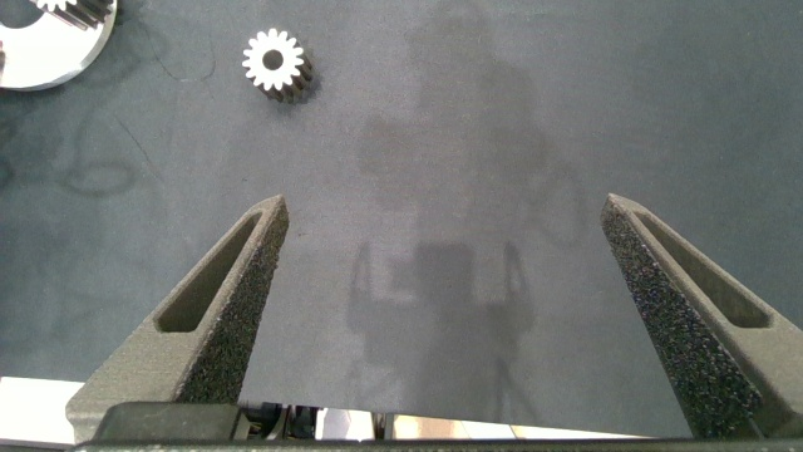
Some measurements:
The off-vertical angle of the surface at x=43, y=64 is 89 degrees.
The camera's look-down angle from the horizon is 87 degrees.
